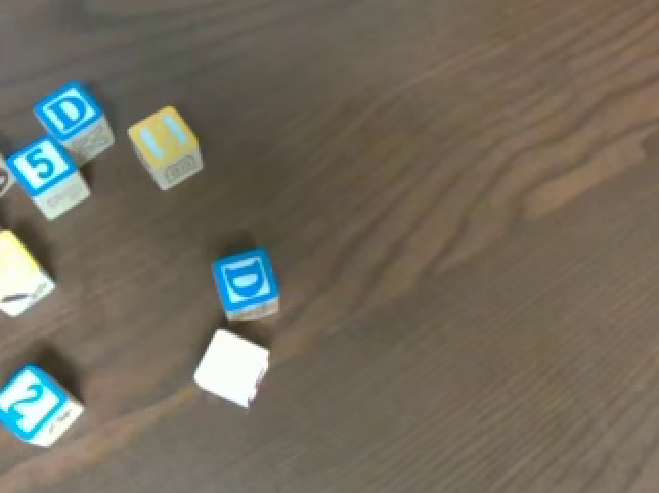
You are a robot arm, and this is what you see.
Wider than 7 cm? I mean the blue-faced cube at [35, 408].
No
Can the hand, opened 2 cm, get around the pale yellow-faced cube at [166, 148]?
No
